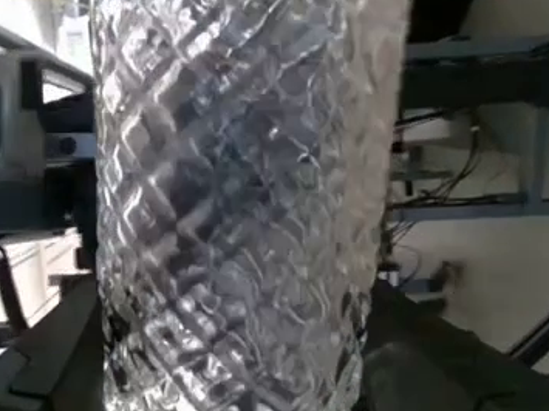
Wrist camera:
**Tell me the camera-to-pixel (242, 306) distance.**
8.2 centimetres

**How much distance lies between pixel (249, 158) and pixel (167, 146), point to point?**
1.4 centimetres

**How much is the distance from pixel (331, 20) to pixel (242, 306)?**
4.8 centimetres

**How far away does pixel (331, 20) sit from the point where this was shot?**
8.3 centimetres

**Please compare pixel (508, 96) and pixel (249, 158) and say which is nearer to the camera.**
pixel (249, 158)

